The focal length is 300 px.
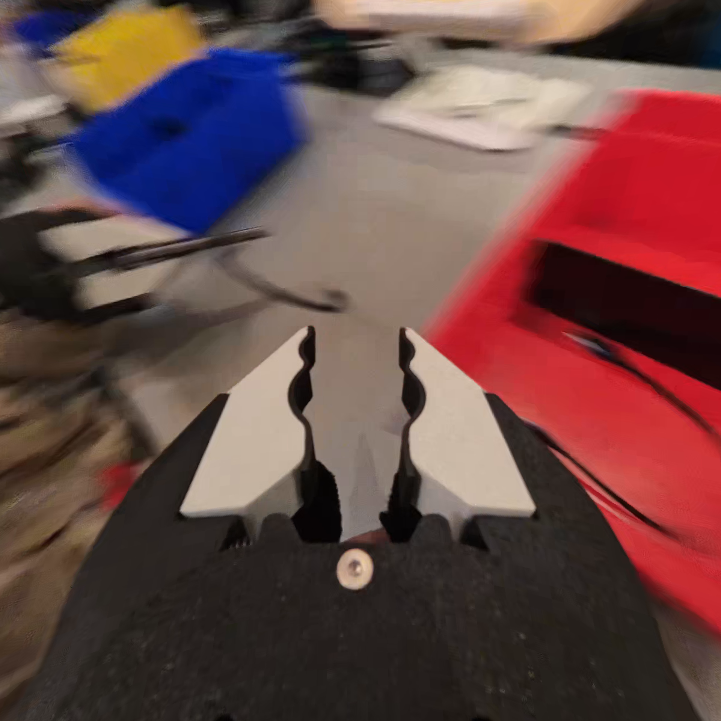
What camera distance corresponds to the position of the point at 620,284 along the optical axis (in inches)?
8.07

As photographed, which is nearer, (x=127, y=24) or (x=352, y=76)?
(x=352, y=76)

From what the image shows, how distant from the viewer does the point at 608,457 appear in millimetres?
213

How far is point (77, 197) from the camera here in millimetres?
578

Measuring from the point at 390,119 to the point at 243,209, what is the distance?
0.265 meters

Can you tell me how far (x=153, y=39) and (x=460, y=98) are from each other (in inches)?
31.44

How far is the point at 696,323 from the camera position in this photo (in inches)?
7.54

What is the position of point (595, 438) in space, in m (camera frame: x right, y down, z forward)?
(0.171, 0.057, 0.220)

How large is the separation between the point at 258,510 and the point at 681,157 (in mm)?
378

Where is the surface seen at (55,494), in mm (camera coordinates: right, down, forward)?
(-301, 132, 298)

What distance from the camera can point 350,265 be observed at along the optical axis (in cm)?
35.1

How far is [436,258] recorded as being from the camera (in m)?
0.330

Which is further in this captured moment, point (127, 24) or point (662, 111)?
point (127, 24)

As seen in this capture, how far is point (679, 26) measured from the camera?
1.371 metres

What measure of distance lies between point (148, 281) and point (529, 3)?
1.339 feet

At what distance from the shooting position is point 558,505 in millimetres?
63

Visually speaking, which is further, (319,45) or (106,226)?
(319,45)
